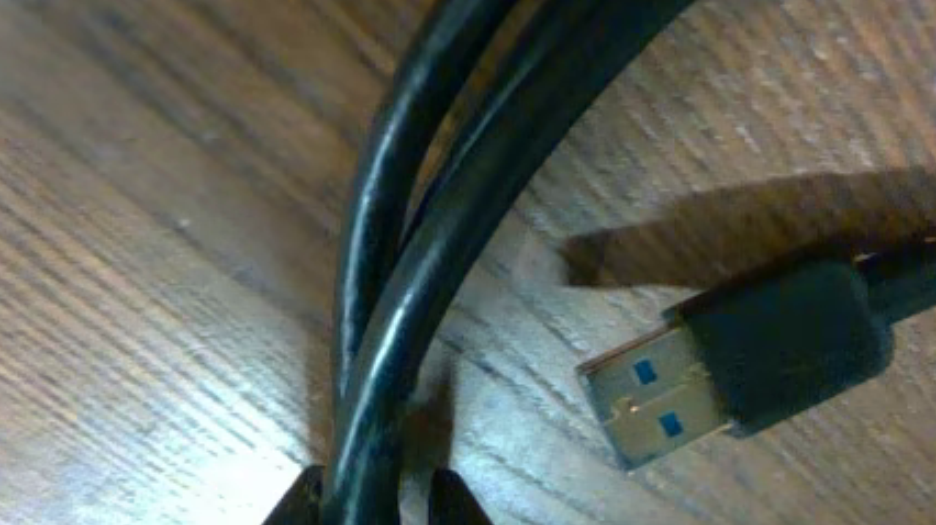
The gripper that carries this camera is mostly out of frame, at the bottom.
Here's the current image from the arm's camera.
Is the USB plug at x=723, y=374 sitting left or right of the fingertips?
Right.
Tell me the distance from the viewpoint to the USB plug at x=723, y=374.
Approximately 3 inches.
